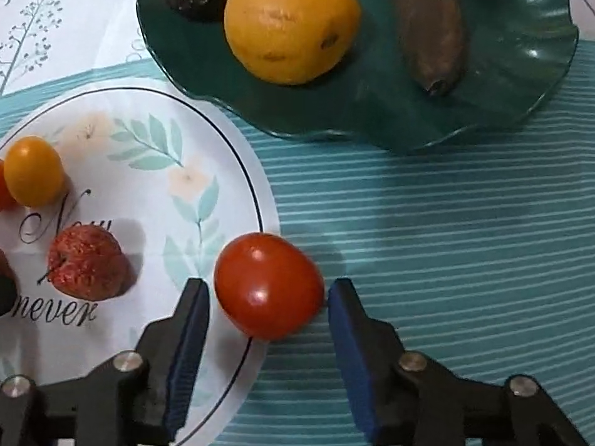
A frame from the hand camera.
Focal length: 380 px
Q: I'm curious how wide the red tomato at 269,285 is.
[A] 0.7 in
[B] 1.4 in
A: B
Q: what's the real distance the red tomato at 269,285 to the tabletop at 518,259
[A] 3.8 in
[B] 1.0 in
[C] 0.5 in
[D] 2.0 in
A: A
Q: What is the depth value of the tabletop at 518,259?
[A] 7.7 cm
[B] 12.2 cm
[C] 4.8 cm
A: B
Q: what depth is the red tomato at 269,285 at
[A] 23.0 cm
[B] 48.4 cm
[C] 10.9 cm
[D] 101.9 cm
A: C
